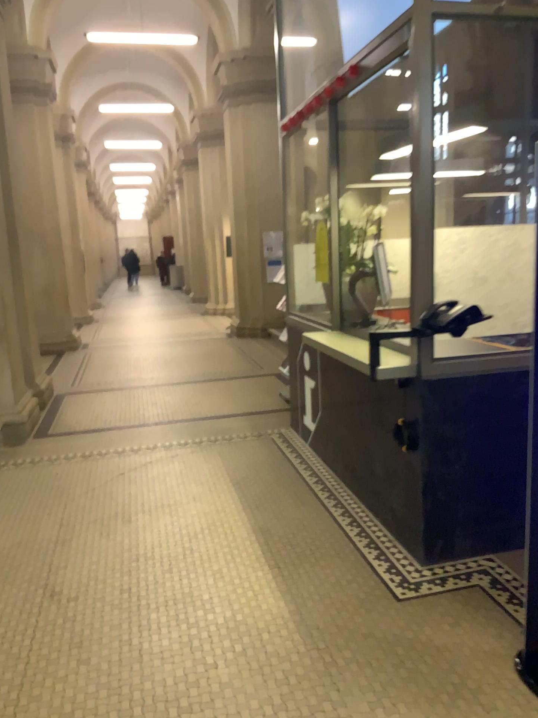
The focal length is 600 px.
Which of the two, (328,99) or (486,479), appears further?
(328,99)

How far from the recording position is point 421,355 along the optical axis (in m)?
2.73

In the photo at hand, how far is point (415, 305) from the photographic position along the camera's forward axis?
2723 millimetres

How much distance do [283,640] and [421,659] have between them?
0.53 meters

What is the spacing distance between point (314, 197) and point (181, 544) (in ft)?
7.74

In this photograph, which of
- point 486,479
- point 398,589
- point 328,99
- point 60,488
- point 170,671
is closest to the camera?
point 170,671

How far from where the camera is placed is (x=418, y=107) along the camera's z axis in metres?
2.56

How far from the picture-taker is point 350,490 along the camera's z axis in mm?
3757

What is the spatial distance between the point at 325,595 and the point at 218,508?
112 centimetres

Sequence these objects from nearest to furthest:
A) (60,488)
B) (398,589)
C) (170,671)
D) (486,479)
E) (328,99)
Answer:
(170,671), (398,589), (486,479), (328,99), (60,488)

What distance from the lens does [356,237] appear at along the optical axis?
4.38 metres

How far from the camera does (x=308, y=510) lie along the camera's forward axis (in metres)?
3.56

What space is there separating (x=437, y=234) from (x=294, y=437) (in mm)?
2556

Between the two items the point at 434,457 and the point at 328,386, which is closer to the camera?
the point at 434,457

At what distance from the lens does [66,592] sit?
280 centimetres

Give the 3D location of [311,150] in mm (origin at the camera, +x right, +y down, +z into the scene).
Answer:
(282, -1392, 4013)

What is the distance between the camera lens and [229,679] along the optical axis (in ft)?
7.18

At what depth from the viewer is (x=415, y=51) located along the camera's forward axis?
2.53 m

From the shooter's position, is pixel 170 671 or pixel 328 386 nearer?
pixel 170 671

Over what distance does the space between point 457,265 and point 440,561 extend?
4.62ft

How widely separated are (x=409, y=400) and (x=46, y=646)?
188cm

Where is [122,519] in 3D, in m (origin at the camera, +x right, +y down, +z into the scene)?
(-0.85, 0.93, 3.53)

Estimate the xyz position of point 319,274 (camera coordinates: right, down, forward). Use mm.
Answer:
(348, -582, 4138)
